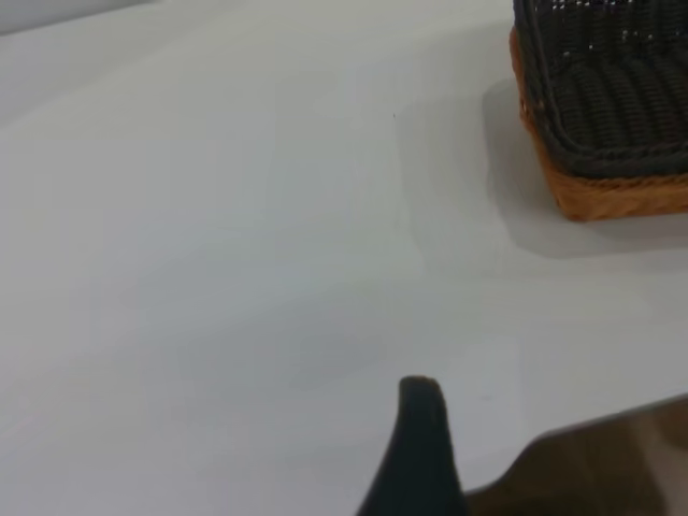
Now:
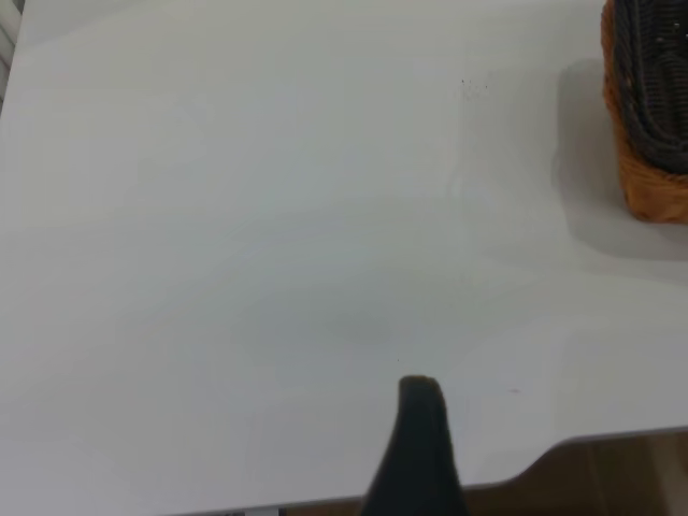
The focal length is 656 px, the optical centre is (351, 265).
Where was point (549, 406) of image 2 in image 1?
[520, 407]
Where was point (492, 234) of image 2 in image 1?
[443, 255]
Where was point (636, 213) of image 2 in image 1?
[569, 215]
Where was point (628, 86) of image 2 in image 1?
[541, 108]
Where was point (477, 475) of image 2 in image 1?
[464, 482]
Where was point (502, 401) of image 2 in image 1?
[476, 409]
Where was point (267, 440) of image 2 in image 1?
[263, 483]
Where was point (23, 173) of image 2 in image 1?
out of view
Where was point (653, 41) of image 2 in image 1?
[559, 57]
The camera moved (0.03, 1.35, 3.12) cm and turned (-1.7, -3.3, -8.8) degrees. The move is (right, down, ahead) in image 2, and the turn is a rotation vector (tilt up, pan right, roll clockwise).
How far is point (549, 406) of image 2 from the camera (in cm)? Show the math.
Same point in image 1: (520, 407)
Lens distortion: small
Corrected for the turn = (520, 407) rotated by (1.7, 3.3, 8.8) degrees = (537, 416)
Shift in x = 537 − 549 = -12 px
Pixels from centre = 537 − 351 = 186 px
Depth = (focal length × move right − pixels from centre × move ahead) / shift = (656 × 0.03 − 186 × 3.12) / (-12) = (19.68 − 580.32) / (-12) = -560.64 / (-12) = 46.7 cm
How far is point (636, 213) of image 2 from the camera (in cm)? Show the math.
Same point in image 1: (569, 215)
Lens distortion: small
Corrected for the turn = (569, 215) rotated by (1.7, 3.3, 8.8) degrees = (619, 232)
Shift in y = 232 − 213 = 19 px
Pixels from centre = 232 − 265 = -33 px
Depth = (focal length × move down − pixels from centre × move ahead) / shift = (656 × 1.35 − (-33) × 3.12) / 19 = (885.6 − (-102.96)) / 19 = 988.56 / 19 = 52.0 cm
